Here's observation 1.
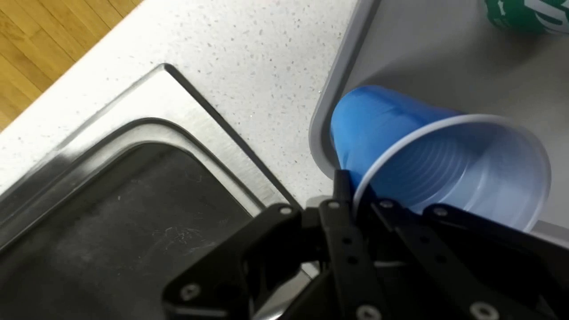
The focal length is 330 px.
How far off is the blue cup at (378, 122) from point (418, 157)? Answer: 65 millimetres
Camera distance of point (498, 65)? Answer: 283 millimetres
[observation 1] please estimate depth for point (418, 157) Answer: 212 millimetres
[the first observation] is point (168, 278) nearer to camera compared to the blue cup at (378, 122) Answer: no
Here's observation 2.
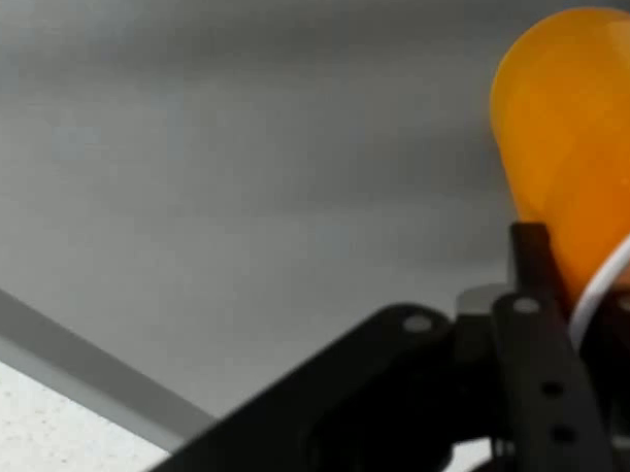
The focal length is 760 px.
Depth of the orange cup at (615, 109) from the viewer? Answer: 147 millimetres
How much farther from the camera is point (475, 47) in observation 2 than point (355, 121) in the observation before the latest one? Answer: 79 millimetres
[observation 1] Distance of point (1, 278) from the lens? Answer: 425 millimetres
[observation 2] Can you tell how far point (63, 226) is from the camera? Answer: 315 millimetres
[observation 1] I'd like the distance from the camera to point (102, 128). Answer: 305 millimetres
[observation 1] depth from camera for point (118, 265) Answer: 531 millimetres
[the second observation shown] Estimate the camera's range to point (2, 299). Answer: 327 millimetres
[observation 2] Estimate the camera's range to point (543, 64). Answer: 196 millimetres
